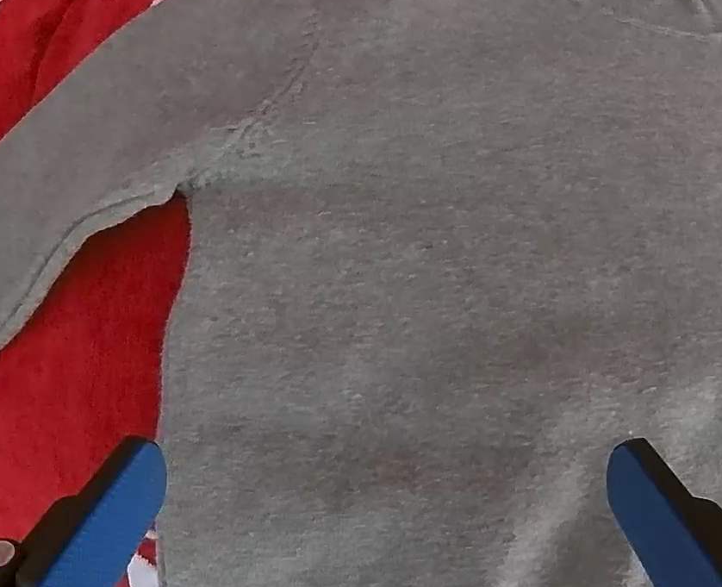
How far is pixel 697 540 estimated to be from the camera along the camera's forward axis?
0.218 feet

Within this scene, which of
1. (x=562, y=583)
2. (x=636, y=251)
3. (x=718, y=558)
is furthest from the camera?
(x=636, y=251)

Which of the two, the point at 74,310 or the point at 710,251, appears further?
the point at 74,310

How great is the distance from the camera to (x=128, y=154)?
224 mm

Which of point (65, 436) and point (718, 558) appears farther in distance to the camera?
point (65, 436)

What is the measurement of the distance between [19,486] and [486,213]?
0.273 meters

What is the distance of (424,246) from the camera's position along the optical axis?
0.697 ft

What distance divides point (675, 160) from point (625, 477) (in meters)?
0.182

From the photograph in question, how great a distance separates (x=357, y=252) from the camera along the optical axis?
21.3 centimetres

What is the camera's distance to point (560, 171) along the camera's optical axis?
216 mm

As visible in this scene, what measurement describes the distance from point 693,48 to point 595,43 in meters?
0.063

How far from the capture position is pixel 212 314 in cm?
21.1

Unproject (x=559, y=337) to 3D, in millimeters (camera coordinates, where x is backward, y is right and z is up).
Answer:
(-201, 79, -18)

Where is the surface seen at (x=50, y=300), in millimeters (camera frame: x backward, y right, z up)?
(-240, -159, -4)

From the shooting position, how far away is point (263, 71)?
22.5 centimetres

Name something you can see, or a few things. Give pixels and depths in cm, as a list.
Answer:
- small grey sweater (509, 252): 21.0 cm

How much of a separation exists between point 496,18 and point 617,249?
0.419 feet

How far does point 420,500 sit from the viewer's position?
19.3cm
